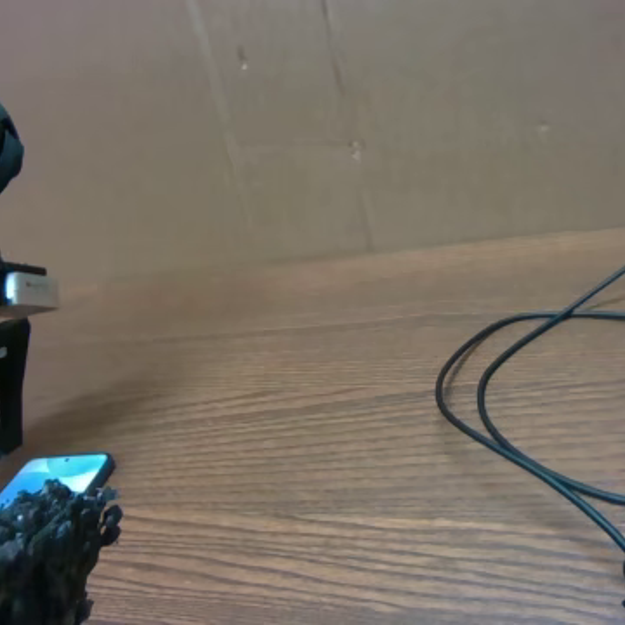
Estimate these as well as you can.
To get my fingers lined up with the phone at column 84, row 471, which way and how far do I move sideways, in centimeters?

About 20.1 centimeters to the left, I think.

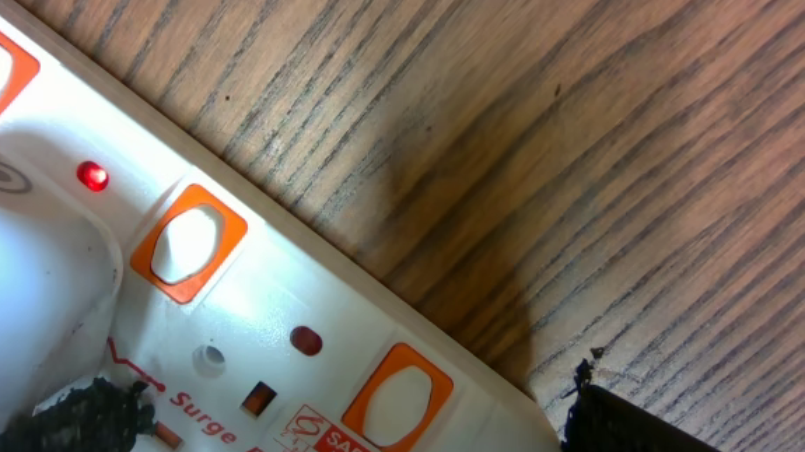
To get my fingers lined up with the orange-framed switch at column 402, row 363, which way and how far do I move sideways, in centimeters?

About 1.0 centimeters to the right, I think.

